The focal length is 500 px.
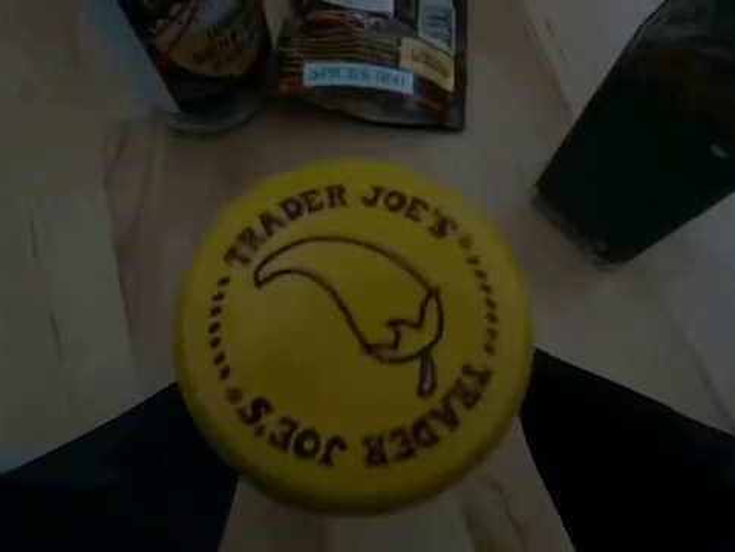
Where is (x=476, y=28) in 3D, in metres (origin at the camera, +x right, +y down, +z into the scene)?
(0.046, -0.105, 0.215)

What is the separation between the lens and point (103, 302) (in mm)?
177

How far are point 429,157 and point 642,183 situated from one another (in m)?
0.08

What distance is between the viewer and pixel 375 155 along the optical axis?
0.20 metres

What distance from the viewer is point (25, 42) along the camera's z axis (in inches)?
8.45

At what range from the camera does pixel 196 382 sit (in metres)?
0.06

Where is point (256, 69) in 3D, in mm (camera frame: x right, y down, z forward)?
(-41, -76, 183)

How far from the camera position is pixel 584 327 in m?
0.17

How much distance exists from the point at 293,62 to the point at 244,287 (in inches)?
6.02

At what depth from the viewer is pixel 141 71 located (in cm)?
16.3

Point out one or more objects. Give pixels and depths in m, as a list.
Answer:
- yellow-lidded jar (356, 331): 0.063 m

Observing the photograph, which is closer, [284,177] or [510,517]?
[284,177]

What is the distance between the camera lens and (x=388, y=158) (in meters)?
0.20

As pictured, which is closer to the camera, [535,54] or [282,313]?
[282,313]

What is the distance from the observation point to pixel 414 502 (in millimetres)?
61

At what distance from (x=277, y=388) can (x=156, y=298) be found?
0.13 m

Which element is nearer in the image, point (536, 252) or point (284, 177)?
point (284, 177)
